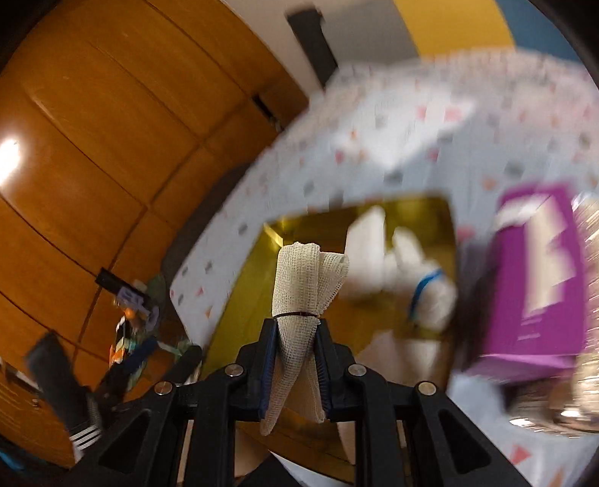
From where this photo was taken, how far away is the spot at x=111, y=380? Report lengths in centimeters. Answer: 14.6 cm
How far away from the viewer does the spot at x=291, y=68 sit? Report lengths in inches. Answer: 47.0 in
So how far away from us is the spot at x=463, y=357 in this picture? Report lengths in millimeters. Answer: 155 mm
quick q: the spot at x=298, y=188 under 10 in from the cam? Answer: no
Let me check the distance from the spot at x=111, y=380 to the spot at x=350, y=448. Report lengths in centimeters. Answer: 24.6 cm
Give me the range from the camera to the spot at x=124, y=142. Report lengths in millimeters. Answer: 715 mm
